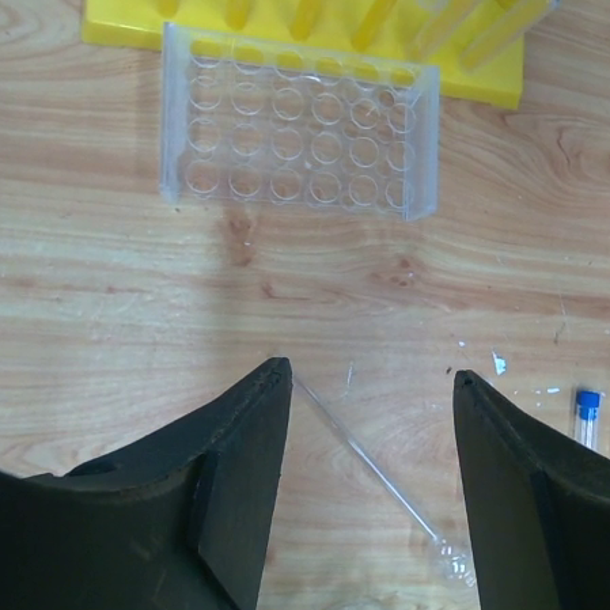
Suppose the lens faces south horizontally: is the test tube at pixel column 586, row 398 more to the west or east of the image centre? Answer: West.
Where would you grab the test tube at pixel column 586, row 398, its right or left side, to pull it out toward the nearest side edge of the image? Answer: Right.
